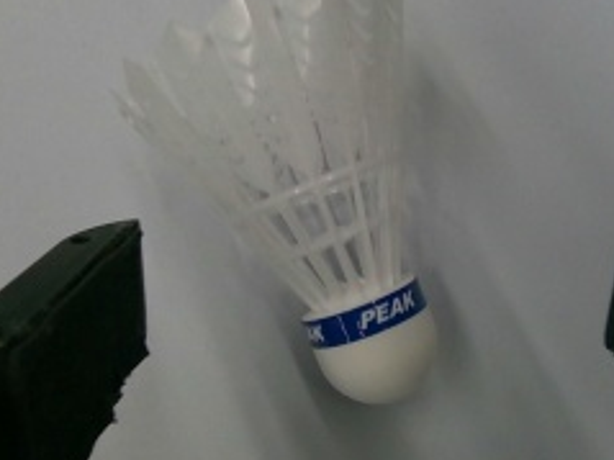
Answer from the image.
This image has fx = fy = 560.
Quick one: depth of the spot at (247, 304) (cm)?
13.7cm

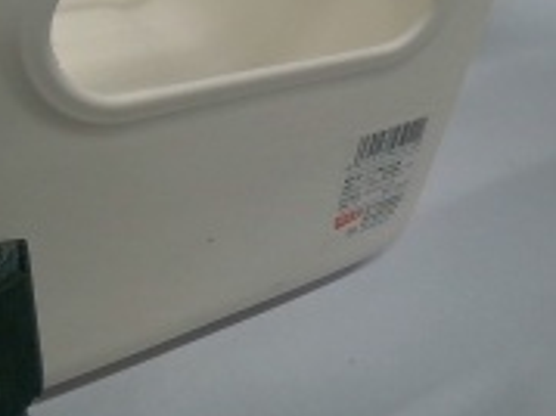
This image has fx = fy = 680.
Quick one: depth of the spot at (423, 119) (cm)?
19.8cm

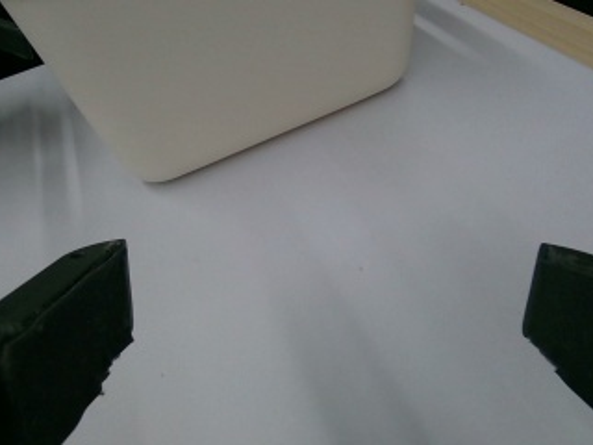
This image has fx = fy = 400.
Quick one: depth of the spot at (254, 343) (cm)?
22.3cm

